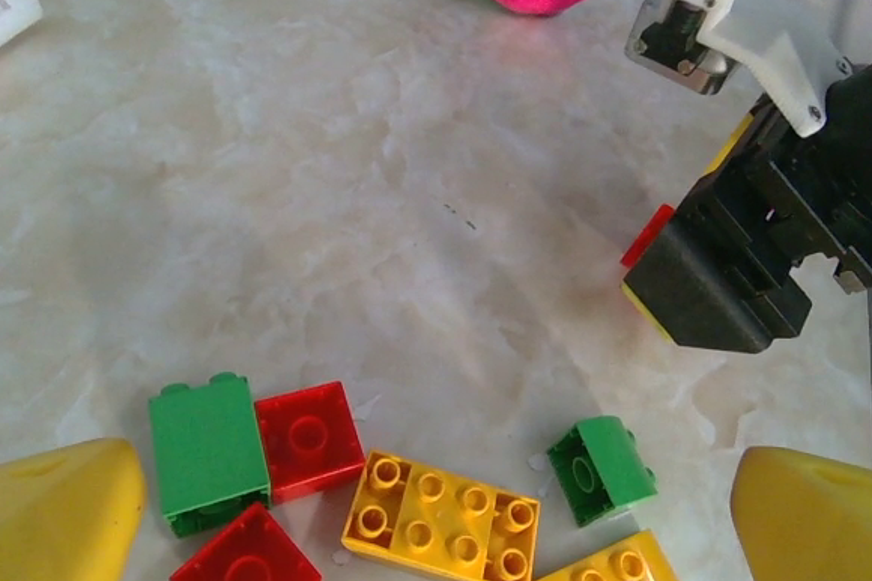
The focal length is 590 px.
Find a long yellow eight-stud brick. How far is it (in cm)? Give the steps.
Position in the image: (445, 523)
Edge pixels: (354, 499), (534, 549)
Apparent size = √((534 - 354)² + (549 - 499)²) = 187 px
Actual size ≈ 6.3 cm
Depth = focal length × actual size / apparent size = 590 × 6.3 / 187 = 19.9 cm
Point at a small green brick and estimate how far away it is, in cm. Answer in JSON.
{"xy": [605, 470], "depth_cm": 20.7}
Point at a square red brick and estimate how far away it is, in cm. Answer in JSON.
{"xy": [310, 437], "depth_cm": 20.3}
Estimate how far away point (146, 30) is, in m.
0.343
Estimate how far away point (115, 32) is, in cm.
33.7
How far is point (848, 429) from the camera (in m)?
0.274
